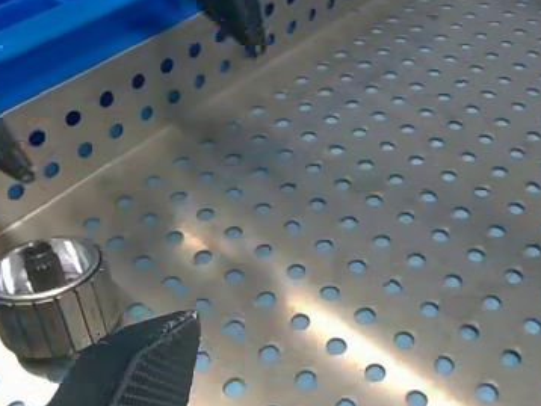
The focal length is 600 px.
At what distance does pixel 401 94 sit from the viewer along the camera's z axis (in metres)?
0.306

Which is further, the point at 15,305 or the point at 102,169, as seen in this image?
the point at 102,169

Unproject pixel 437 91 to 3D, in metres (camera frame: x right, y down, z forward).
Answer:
(0.086, -0.057, 0.307)

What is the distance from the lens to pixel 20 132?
23.5cm

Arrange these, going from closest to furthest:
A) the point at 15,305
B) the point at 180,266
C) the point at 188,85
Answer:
1. the point at 15,305
2. the point at 180,266
3. the point at 188,85

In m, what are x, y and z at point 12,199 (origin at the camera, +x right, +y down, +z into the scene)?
(-0.100, -0.001, 0.245)

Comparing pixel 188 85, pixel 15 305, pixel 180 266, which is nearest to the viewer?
pixel 15 305

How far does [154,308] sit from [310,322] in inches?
2.19

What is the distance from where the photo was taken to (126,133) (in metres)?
0.274

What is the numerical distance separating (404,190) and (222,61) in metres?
0.112

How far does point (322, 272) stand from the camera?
0.736 feet

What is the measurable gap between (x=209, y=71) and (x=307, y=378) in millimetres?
165

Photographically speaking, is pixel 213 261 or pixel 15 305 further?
pixel 213 261

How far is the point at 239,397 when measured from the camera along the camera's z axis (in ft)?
0.616

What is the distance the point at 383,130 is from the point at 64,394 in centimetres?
23.6

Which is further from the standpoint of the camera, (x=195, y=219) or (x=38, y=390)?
(x=195, y=219)

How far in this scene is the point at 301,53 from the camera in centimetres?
33.4

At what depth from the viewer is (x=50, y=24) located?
233 millimetres

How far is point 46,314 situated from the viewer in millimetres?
184

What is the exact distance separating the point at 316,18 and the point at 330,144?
0.322 feet

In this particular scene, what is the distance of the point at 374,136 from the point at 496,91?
0.251 feet

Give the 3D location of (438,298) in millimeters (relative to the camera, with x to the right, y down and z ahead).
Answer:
(61, 35, 212)

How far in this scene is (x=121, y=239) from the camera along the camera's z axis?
24.2 centimetres
